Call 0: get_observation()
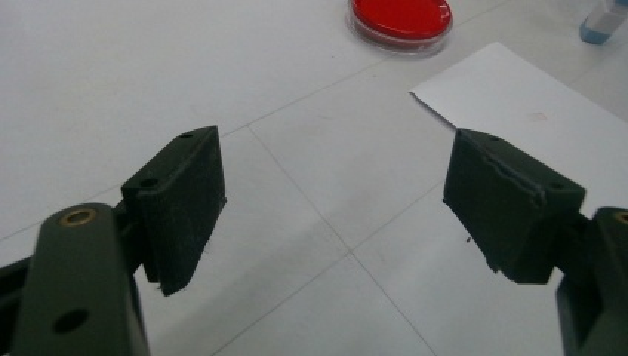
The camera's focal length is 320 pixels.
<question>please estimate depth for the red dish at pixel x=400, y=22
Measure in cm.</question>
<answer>~23.2 cm</answer>
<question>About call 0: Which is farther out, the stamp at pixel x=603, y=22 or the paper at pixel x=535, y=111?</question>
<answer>the stamp</answer>
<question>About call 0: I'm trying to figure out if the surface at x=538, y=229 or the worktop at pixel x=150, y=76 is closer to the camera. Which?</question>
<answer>the surface at x=538, y=229</answer>
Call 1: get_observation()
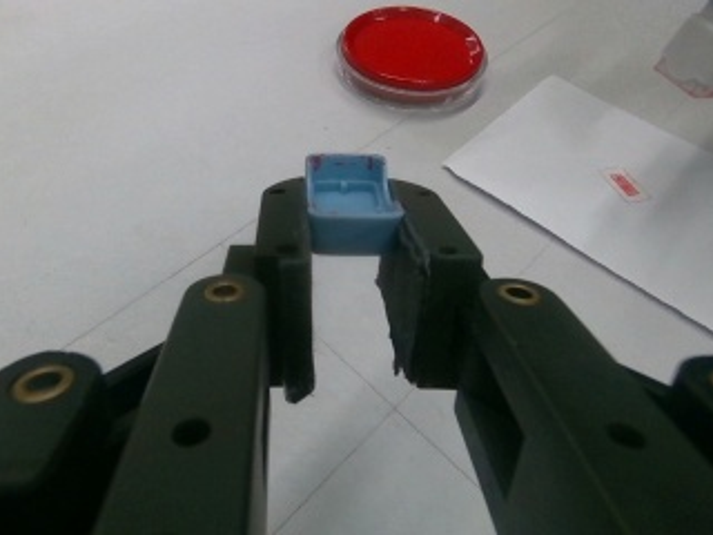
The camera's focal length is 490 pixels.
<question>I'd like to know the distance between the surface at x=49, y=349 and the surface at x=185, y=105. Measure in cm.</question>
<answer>~13.8 cm</answer>
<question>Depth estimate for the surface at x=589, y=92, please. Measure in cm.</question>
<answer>~27.4 cm</answer>
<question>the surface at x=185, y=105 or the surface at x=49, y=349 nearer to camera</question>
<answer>the surface at x=49, y=349</answer>
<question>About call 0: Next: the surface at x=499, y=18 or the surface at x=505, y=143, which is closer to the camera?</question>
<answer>the surface at x=505, y=143</answer>
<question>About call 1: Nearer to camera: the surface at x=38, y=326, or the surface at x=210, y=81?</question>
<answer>the surface at x=38, y=326</answer>
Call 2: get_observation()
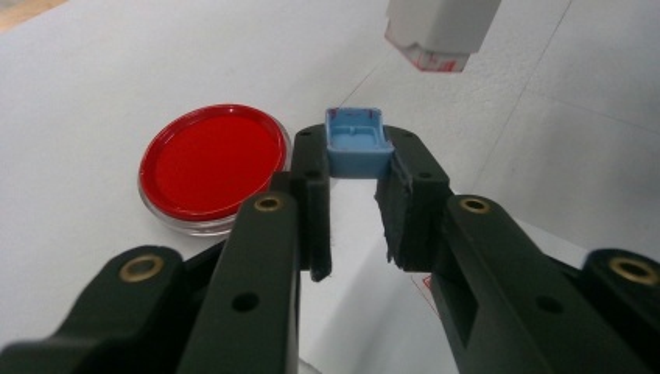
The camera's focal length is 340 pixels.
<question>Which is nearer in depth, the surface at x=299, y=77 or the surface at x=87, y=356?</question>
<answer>the surface at x=87, y=356</answer>
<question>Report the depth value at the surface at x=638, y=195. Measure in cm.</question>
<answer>~16.8 cm</answer>
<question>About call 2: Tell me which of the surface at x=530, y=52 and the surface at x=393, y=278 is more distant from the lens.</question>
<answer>the surface at x=530, y=52</answer>
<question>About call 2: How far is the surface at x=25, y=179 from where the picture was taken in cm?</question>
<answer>~19.2 cm</answer>
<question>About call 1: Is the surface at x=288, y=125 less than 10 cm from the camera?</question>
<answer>no</answer>
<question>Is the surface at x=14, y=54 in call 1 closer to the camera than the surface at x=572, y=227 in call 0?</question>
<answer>no</answer>
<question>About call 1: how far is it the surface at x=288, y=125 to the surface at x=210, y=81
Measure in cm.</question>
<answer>~5.5 cm</answer>
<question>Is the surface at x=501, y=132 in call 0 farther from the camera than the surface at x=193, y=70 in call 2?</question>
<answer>no</answer>
